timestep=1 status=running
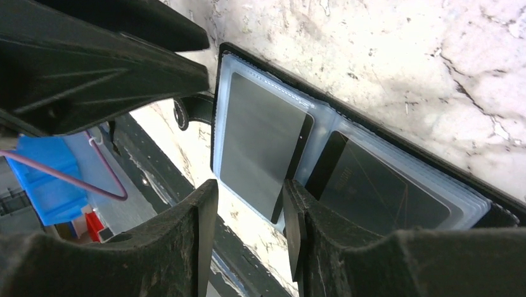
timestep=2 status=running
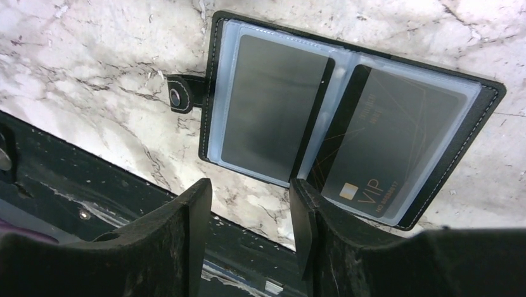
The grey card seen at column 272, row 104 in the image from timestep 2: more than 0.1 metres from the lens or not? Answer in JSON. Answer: {"answer": true}
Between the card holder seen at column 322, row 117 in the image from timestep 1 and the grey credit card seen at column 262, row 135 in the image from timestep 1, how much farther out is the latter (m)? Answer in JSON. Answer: {"answer_m": 0.031}
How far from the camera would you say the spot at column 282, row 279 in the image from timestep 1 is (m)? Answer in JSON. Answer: {"answer_m": 0.215}
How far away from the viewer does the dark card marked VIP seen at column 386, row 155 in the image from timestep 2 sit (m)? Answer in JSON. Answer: {"answer_m": 0.157}
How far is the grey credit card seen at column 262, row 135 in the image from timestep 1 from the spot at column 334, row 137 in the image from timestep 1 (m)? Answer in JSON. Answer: {"answer_m": 0.045}
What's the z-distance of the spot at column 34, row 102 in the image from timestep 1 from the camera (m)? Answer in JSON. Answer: {"answer_m": 0.113}
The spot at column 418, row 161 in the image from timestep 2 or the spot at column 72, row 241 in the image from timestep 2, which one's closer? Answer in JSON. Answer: {"answer": "spot at column 418, row 161 in the image from timestep 2"}
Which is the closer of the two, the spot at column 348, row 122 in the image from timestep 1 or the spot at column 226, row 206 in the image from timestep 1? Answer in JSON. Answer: {"answer": "spot at column 348, row 122 in the image from timestep 1"}
